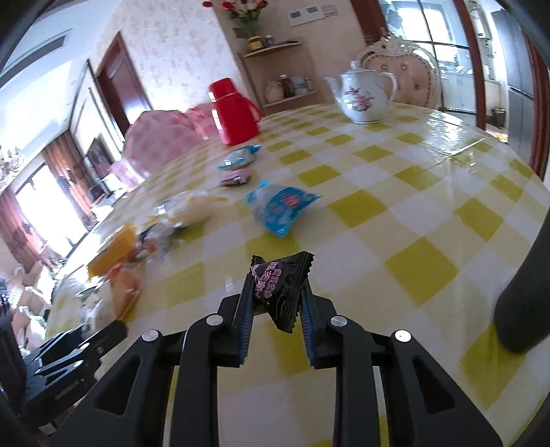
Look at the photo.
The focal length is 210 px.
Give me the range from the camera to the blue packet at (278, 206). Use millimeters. Roughly 232 mm.
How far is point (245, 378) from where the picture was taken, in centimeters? Roughly 13.1 cm.
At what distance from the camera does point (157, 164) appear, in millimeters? Roughly 1115 mm.
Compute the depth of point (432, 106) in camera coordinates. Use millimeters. Roughly 750 mm.
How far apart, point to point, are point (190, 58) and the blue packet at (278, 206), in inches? Roughly 57.4 in.
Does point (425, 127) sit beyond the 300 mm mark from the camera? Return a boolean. True
